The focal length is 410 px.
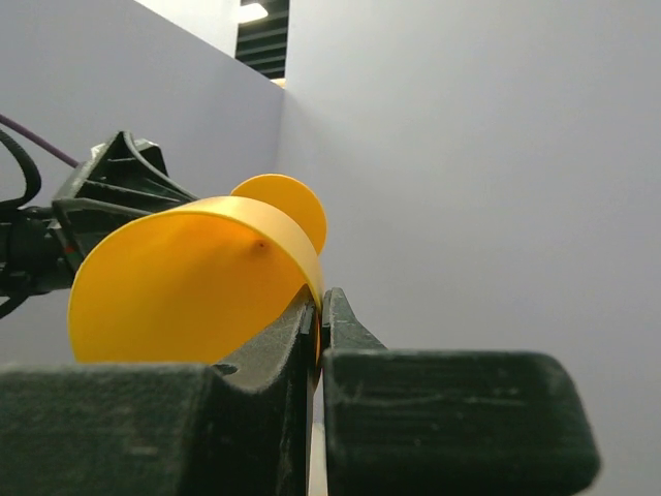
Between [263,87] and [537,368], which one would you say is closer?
[537,368]

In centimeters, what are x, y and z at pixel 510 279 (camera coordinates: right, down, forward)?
(24.9, 5.0, 58.4)

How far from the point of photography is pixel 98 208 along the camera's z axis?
0.703ft

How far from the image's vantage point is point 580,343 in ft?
1.73

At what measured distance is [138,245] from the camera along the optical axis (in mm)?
151

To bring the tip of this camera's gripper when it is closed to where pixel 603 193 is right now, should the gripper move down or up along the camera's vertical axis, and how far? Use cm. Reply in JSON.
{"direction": "up", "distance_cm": 8.4}

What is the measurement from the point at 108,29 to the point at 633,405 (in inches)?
34.52

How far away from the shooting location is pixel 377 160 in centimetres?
73.1

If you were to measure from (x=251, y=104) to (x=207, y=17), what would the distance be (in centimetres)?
34.8

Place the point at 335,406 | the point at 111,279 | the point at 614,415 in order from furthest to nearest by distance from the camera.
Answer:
the point at 614,415
the point at 111,279
the point at 335,406

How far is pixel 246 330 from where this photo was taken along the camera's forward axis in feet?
0.62

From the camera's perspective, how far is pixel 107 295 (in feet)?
0.48

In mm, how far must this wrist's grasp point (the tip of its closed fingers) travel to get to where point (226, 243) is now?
70

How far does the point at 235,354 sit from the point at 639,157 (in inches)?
23.65

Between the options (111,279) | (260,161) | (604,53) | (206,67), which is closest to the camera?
(111,279)

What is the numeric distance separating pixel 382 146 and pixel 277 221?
61.2 centimetres

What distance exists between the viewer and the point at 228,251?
197 millimetres

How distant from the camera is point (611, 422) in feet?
1.64

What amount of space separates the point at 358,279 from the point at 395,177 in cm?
19.1

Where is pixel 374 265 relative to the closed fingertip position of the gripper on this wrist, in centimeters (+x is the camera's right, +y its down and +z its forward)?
(6.6, 1.8, 56.2)

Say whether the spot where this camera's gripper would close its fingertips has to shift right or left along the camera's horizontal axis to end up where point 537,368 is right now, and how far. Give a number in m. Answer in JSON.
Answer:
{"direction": "right", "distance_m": 0.020}

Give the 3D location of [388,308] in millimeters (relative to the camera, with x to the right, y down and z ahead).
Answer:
(85, 107, 686)

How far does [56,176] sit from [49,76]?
13.0 centimetres

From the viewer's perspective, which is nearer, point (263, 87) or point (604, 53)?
point (604, 53)

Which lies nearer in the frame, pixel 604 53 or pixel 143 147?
pixel 143 147

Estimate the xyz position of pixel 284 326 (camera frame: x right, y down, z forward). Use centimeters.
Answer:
(-1.4, 2.2, 10.9)

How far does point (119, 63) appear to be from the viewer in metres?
0.61
